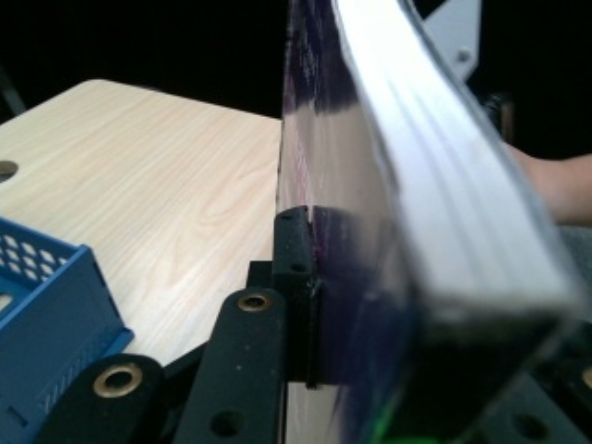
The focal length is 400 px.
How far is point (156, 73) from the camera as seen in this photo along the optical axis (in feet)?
5.24

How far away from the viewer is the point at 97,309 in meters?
0.27

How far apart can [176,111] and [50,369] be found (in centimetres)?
40.2

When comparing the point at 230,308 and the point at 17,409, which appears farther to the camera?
the point at 17,409

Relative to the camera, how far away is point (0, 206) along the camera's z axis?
1.319ft

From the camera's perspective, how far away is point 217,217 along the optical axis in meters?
0.41

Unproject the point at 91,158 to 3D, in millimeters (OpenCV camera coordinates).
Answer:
(-242, -76, 470)

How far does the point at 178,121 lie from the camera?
21.34 inches

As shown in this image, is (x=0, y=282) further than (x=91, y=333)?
Yes

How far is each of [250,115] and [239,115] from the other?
0.01 m

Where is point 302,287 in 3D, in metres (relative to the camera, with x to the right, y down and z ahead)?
(0.001, 0.014, 0.088)

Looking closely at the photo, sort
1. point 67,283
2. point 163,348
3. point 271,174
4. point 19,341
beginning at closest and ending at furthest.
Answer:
point 19,341 → point 67,283 → point 163,348 → point 271,174

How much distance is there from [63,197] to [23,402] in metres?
0.25

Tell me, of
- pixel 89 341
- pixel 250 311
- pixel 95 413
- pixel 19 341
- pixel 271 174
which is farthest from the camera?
pixel 271 174

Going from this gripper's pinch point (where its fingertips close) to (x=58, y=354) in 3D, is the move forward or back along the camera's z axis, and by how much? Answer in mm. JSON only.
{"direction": "forward", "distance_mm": 127}

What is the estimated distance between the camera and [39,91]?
5.806ft

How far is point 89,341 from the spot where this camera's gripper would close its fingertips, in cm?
22.3

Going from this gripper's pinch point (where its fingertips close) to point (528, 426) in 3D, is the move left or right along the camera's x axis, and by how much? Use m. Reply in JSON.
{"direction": "right", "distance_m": 0.022}

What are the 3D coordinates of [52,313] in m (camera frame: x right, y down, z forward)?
(-0.141, 0.053, 0.229)

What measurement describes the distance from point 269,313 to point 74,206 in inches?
15.76

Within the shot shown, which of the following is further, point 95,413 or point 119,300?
point 119,300

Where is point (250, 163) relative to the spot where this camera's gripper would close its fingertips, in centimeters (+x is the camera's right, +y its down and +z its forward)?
(-6.1, -7.6, 36.1)

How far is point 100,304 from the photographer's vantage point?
26.7cm

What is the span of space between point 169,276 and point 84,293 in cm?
10.1

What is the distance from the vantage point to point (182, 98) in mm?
587

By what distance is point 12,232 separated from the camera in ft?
0.88

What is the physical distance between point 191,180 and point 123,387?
1.321ft
